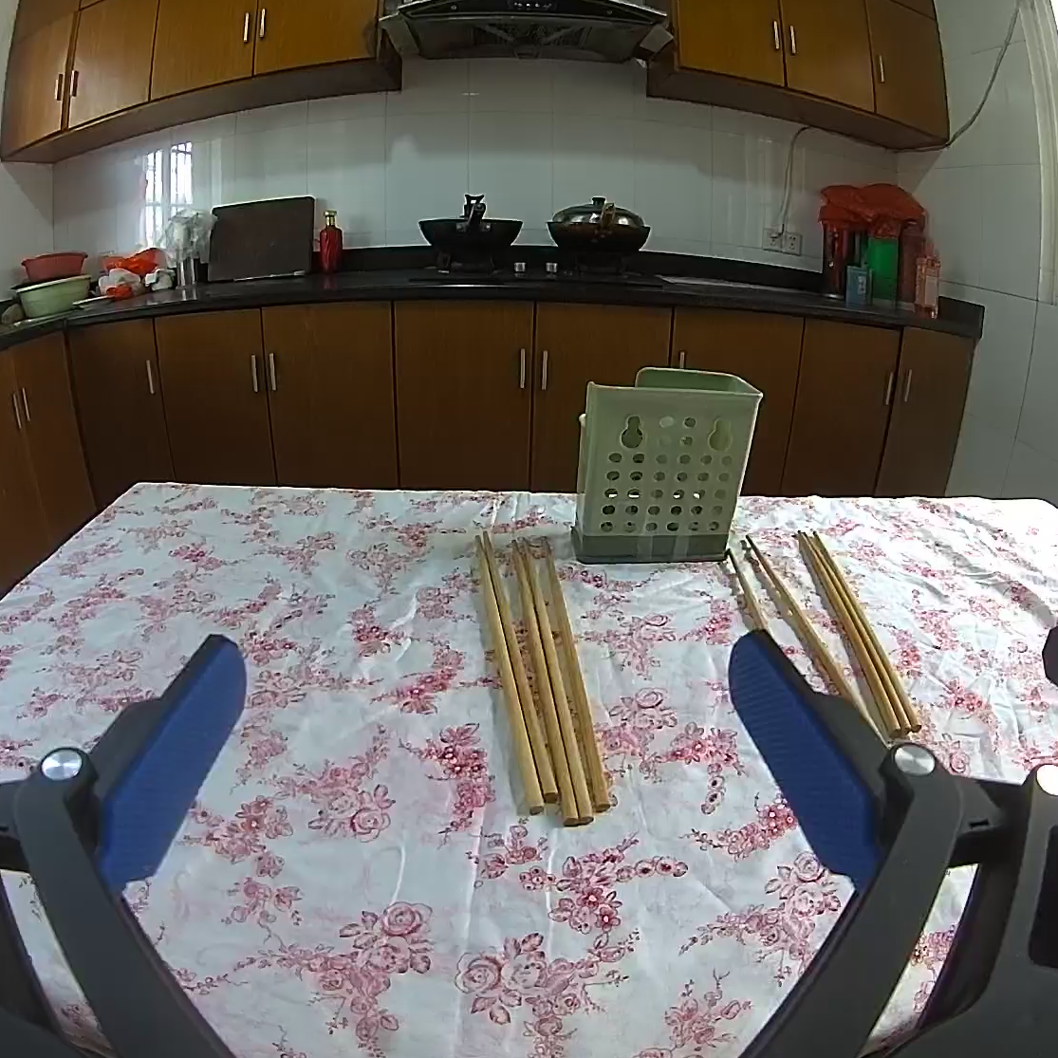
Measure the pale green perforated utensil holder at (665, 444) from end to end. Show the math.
Real span: about 14.9 cm
Endpoints: (661, 559), (673, 369)
Span in the image = sqrt((673 - 661)^2 + (559 - 369)^2) = 190 px
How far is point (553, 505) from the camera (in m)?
0.54
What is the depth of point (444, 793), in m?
0.24
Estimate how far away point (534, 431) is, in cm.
158.0
